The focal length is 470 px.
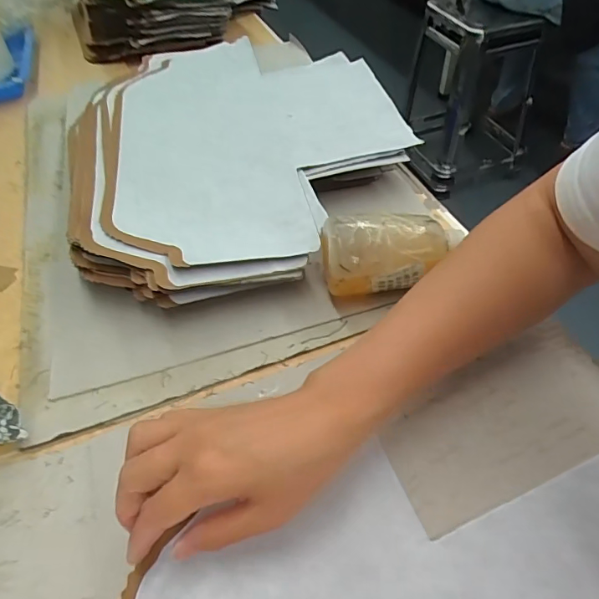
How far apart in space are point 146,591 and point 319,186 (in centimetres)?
37.8

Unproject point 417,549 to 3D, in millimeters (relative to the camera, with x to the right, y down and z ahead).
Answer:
(70, 149, 280)

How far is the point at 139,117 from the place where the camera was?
53.4 cm

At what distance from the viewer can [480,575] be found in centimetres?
26.8

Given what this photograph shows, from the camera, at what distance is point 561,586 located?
261 mm

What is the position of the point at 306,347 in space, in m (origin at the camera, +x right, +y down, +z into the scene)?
(0.006, 0.039, 0.375)

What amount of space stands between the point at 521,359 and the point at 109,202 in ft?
1.243

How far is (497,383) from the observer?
344 mm

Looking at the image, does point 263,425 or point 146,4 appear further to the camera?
point 146,4

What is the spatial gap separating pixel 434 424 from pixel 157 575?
202 millimetres

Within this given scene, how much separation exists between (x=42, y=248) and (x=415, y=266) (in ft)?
1.210

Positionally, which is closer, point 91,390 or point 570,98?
point 91,390

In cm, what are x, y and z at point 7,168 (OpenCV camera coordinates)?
(-35.3, -15.8, 56.6)

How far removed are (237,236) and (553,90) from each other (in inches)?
52.34

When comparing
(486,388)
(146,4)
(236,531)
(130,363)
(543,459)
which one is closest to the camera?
(236,531)

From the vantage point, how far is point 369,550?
0.921 ft

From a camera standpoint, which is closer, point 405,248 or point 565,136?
point 405,248

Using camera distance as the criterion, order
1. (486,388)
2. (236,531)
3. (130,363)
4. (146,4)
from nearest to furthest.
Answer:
(236,531), (486,388), (130,363), (146,4)

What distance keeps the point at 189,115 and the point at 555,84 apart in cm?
122.0

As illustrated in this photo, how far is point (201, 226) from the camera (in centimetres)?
41.6

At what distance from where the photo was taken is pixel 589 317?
17.15 inches

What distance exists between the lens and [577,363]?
0.346 metres

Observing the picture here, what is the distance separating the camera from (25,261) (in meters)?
0.468
